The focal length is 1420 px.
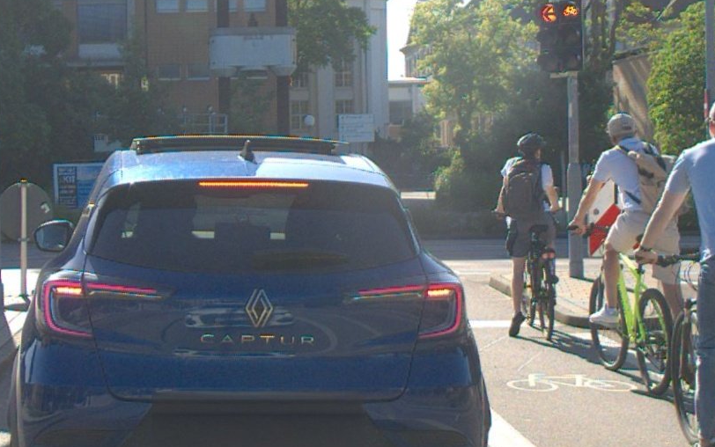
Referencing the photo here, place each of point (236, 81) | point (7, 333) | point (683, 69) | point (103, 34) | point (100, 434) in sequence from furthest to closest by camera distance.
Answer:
point (103, 34), point (236, 81), point (683, 69), point (7, 333), point (100, 434)

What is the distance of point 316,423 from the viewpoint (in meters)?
4.96

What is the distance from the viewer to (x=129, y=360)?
16.0 feet

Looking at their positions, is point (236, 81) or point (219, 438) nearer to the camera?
point (219, 438)

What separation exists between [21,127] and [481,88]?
1240 inches

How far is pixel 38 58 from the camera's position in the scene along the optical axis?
206ft

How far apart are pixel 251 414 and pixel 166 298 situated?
1.57ft

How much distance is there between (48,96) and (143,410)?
182 feet

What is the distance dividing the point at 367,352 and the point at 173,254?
2.42 ft

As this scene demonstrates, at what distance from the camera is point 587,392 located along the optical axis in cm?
980

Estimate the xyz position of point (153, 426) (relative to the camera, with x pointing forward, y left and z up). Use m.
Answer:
(4.82, 0.69, -0.66)

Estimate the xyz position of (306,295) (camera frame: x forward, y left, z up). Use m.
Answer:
(4.86, 0.17, -0.23)

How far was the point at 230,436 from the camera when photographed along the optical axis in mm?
4867

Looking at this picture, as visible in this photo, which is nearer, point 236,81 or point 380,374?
point 380,374

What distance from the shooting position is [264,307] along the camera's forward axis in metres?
4.78

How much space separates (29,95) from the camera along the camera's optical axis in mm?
59858

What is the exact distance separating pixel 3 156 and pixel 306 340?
55022mm

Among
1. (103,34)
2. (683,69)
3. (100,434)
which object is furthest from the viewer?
(103,34)

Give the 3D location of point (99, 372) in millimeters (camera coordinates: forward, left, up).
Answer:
(4807, 877, -485)

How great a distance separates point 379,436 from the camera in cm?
493

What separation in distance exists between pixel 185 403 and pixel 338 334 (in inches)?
22.4

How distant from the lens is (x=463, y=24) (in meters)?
79.4
